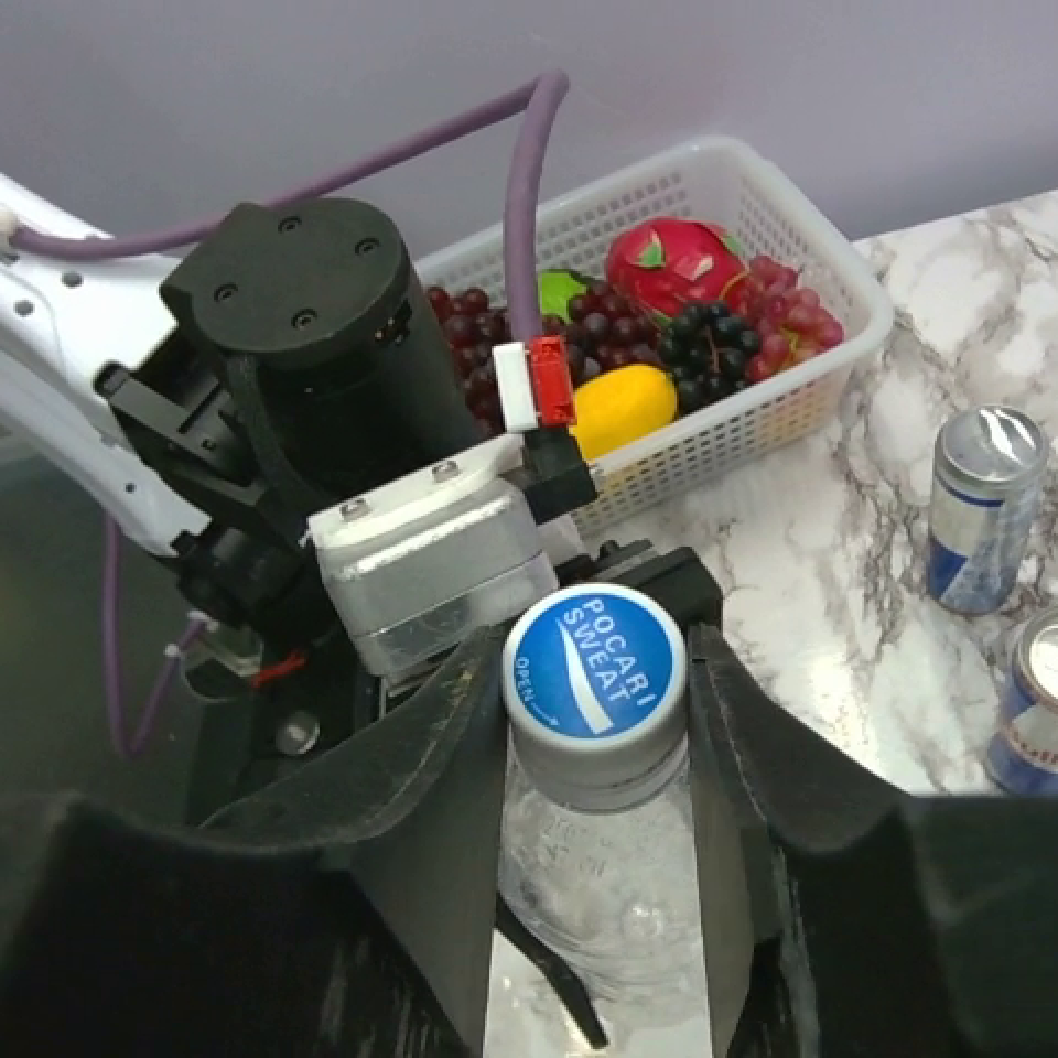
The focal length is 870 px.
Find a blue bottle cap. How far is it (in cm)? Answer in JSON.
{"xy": [594, 660], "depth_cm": 12.5}
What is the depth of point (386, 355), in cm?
22.4
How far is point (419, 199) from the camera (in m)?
0.672
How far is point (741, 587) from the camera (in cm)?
55.7
